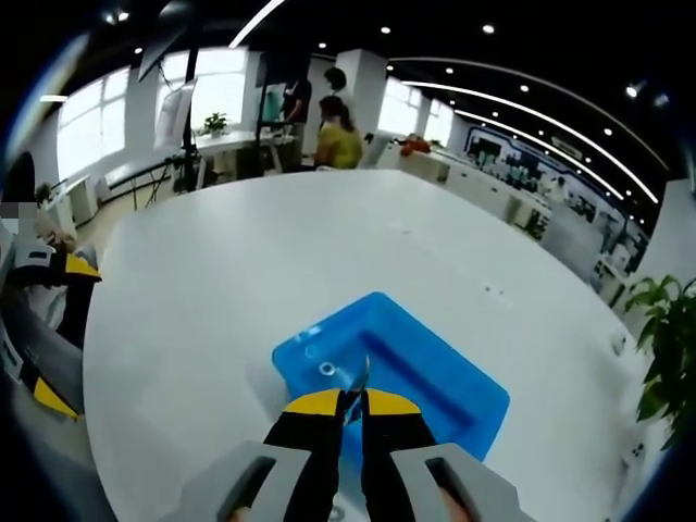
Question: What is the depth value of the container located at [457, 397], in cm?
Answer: 17.8 cm

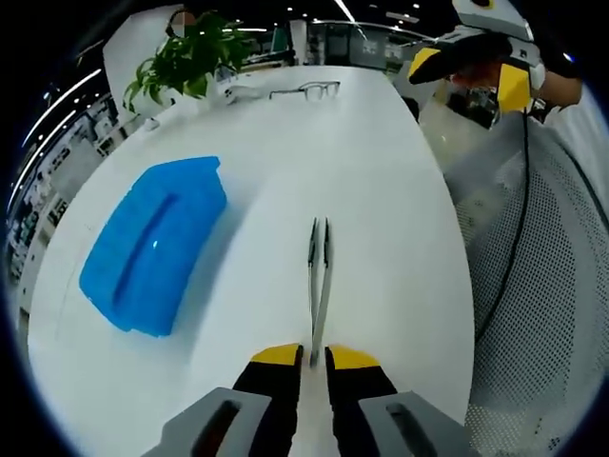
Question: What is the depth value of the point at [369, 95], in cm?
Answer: 43.8 cm

